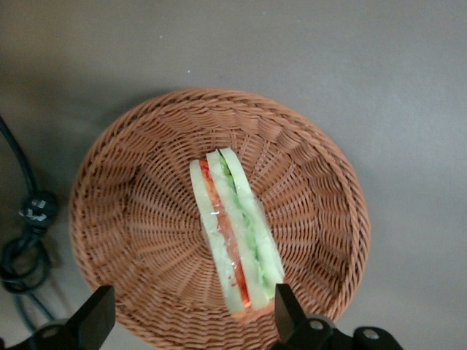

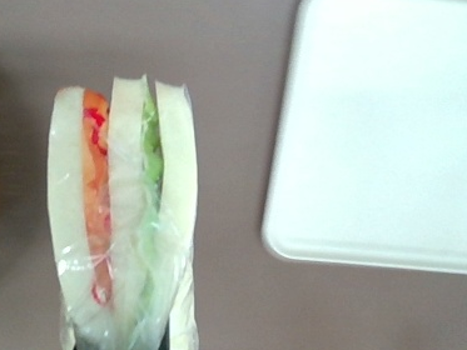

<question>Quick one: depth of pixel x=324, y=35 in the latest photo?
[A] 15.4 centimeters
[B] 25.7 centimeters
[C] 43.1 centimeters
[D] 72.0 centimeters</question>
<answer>C</answer>
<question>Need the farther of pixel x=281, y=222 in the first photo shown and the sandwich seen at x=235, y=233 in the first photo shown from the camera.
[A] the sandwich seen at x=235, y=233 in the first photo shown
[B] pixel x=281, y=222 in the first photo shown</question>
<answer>B</answer>
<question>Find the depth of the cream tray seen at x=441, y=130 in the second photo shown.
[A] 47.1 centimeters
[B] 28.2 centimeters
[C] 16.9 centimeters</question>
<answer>A</answer>
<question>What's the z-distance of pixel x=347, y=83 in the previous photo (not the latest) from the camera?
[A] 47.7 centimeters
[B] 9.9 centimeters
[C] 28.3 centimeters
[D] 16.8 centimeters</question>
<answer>C</answer>
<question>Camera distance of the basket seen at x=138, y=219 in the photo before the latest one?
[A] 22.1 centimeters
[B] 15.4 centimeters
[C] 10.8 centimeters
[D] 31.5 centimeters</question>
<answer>D</answer>
